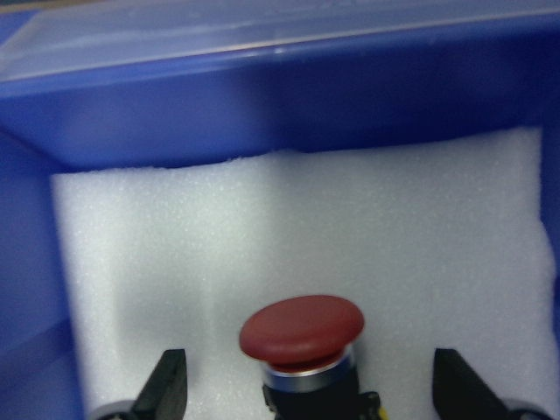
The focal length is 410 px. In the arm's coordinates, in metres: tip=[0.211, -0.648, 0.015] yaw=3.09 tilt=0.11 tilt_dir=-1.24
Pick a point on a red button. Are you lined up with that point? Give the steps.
Red button: pixel (303, 325)
Going straight down, the gripper lands at: (313, 357)
Offset right in the picture ~ -0.003 m
Offset up in the picture ~ 0.026 m
Picture right, in the arm's axes = (cos(yaw), sin(yaw)) = (cos(3.09), sin(3.09)) = (-0.999, 0.052)
Picture up, in the arm's axes = (-sin(yaw), cos(yaw)) = (-0.052, -0.999)
Move = offset right * picture right + offset up * picture up = -0.003 * (-0.999, 0.052) + 0.026 * (-0.052, -0.999) = (0.002, -0.026) m
Target = tip + move = (0.211, -0.648) + (0.002, -0.026) = (0.213, -0.674) m
Length of the move = sqrt(0.002**2 + (-0.026)**2) = 0.026 m
Lined up (within 0.02 m)? 0.026 >= 0.02, so no
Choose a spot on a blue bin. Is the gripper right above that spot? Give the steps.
Blue bin: pixel (262, 95)
Going straight down, the gripper lands at: (313, 357)
Offset right in the picture ~ -0.014 m
Offset up in the picture ~ 0.091 m
Picture right, in the arm's axes = (cos(yaw), sin(yaw)) = (cos(3.09), sin(3.09)) = (-0.999, 0.052)
Picture up, in the arm's axes = (-sin(yaw), cos(yaw)) = (-0.052, -0.999)
Move = offset right * picture right + offset up * picture up = -0.014 * (-0.999, 0.052) + 0.091 * (-0.052, -0.999) = (0.009, -0.092) m
Target = tip + move = (0.211, -0.648) + (0.009, -0.092) = (0.220, -0.740) m
Length of the move = sqrt(0.009**2 + (-0.092)**2) = 0.092 m
Lined up (within 0.02 m)? 0.092 >= 0.02, so no
